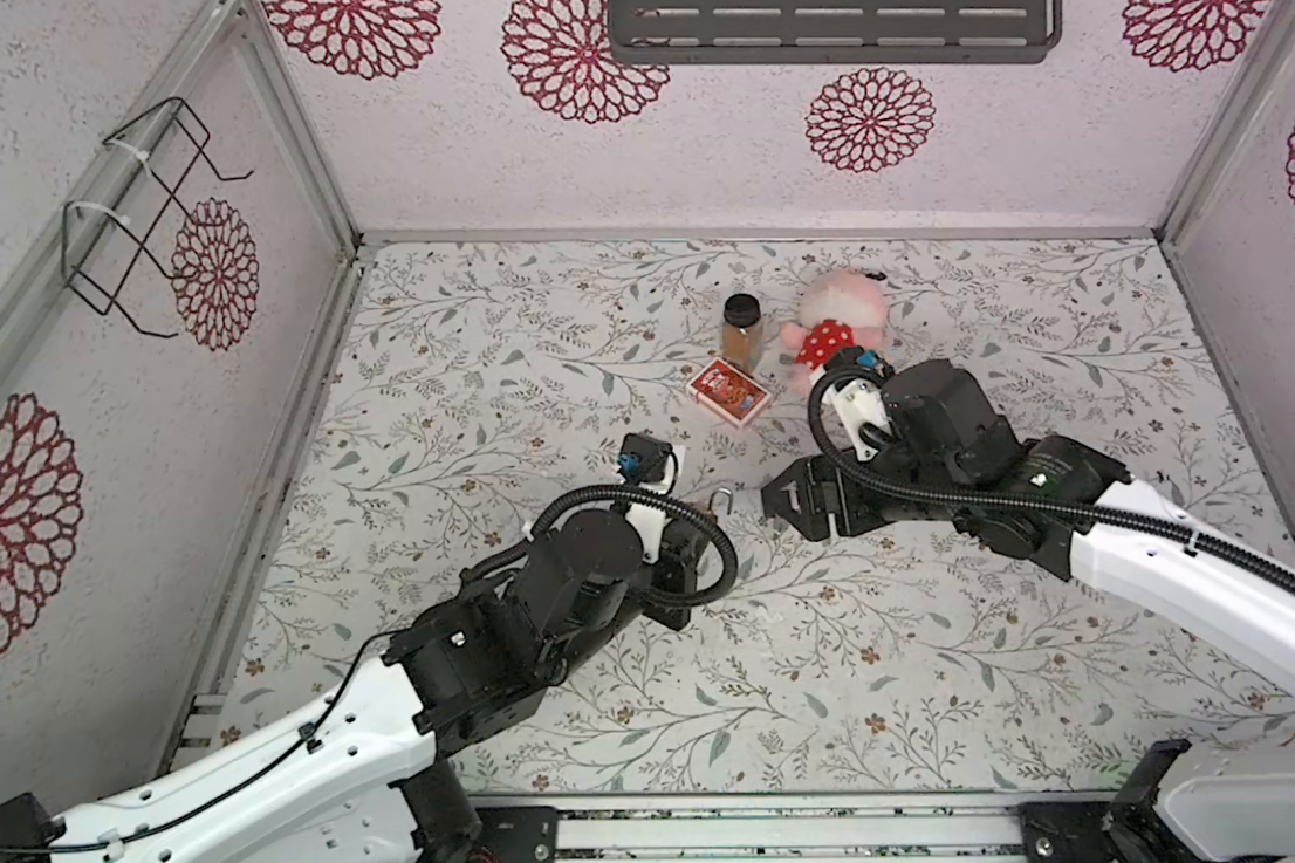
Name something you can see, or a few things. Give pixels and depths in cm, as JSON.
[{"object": "amber spice jar black lid", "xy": [741, 324], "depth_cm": 102.3}]
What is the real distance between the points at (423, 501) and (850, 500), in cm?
53.1
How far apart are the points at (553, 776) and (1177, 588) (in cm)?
57.6
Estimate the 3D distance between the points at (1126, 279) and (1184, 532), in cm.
75.3
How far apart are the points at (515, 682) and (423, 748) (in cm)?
6.2
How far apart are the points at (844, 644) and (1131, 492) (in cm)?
41.7
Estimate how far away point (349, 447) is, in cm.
101.8
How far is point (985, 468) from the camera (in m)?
0.599
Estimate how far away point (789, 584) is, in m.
0.914
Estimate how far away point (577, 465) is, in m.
1.006
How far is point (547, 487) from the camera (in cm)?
98.7
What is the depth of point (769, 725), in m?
0.827
